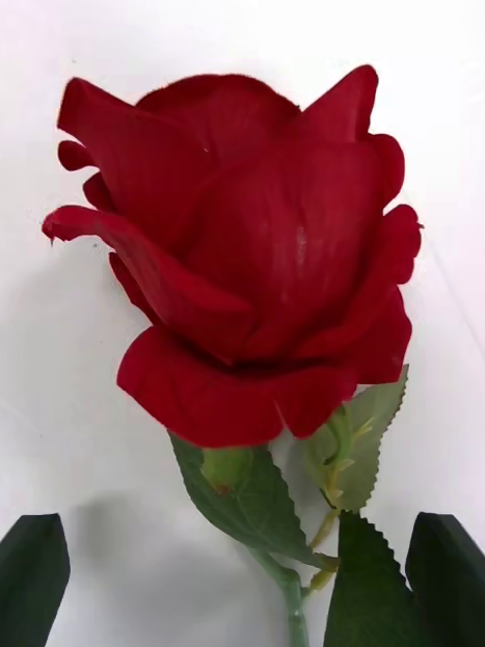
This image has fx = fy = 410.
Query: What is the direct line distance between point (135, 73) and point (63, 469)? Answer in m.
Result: Close to 0.127 metres.
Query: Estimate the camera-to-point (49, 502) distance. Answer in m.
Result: It's 0.118 metres away.
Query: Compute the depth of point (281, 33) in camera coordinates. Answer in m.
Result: Around 0.146 metres.
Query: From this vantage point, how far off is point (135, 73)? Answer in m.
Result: 0.132 metres from the camera.
